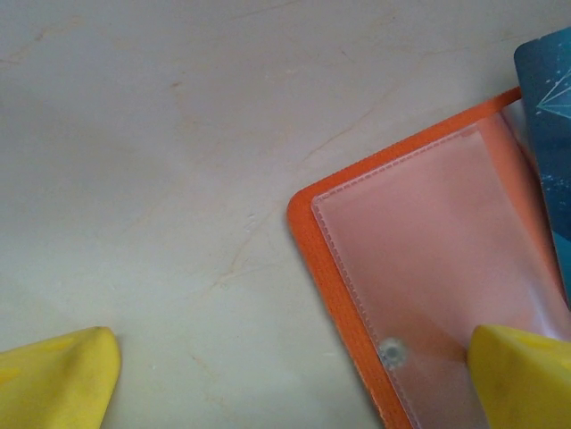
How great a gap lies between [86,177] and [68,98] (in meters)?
0.024

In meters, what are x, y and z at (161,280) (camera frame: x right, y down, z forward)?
(-0.035, 0.018, 0.098)

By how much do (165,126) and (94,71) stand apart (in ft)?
0.090

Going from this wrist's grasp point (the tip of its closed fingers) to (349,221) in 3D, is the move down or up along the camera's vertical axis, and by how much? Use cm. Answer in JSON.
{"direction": "up", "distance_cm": 3.3}

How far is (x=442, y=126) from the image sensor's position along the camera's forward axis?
0.106m

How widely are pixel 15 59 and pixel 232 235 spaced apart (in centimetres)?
8.2

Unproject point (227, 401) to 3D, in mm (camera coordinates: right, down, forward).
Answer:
(-16, 51, 95)

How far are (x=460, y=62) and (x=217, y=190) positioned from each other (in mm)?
86

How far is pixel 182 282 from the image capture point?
98 mm

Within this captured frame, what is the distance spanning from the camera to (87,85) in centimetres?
10.3

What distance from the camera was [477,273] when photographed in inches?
4.03

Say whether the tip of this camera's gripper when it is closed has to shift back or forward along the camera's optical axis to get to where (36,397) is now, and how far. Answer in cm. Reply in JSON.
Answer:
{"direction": "back", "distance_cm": 2.7}

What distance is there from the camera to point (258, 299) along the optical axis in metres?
0.099

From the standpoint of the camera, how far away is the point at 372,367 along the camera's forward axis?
97mm

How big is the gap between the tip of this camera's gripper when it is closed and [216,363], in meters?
0.022

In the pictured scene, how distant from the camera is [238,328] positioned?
0.098m

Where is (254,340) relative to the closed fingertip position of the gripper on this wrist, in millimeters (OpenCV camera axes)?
(-10, 0, 4)

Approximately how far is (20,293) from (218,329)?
2.16 inches

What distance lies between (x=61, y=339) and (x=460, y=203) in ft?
0.373

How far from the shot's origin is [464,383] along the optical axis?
9.8 cm

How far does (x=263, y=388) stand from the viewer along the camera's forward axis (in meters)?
0.096

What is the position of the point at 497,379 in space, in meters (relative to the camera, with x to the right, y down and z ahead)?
(0.050, 0.039, 0.082)
